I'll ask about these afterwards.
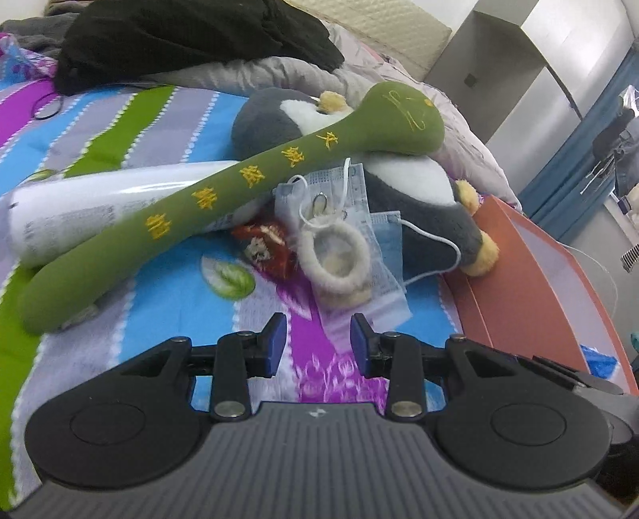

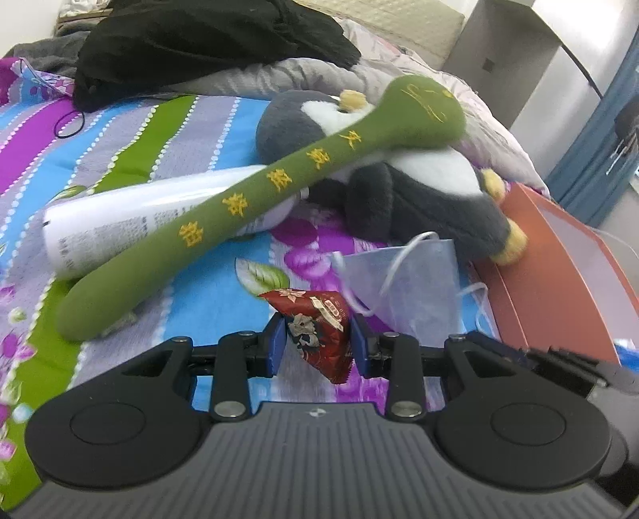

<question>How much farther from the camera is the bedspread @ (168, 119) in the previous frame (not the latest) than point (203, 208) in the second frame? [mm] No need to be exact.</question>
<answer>118 mm</answer>
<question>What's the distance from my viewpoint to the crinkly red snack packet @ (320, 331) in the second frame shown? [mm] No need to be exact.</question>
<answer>143 mm</answer>
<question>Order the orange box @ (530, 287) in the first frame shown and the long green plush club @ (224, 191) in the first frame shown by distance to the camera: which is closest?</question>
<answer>The long green plush club</answer>
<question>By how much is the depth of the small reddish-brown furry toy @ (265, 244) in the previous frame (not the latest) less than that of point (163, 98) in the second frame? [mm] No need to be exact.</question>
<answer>123 mm</answer>
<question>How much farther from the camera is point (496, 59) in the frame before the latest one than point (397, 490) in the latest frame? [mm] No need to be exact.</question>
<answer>1492 mm</answer>
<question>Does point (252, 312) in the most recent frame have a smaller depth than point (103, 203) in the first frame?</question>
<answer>No</answer>
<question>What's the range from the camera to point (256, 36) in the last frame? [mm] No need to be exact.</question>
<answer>359 mm</answer>
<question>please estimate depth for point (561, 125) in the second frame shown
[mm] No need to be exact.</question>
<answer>1477 mm</answer>
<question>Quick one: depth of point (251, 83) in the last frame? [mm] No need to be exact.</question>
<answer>404 mm</answer>
